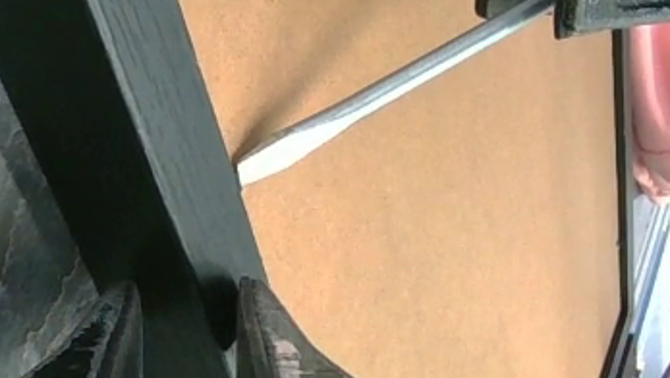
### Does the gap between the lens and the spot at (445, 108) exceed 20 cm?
yes

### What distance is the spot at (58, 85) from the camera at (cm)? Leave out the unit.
12.2

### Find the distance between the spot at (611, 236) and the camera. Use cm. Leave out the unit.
56.4

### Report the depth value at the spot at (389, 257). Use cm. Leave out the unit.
24.4

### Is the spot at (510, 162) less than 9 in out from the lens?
no

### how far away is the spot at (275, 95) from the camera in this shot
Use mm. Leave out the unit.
186

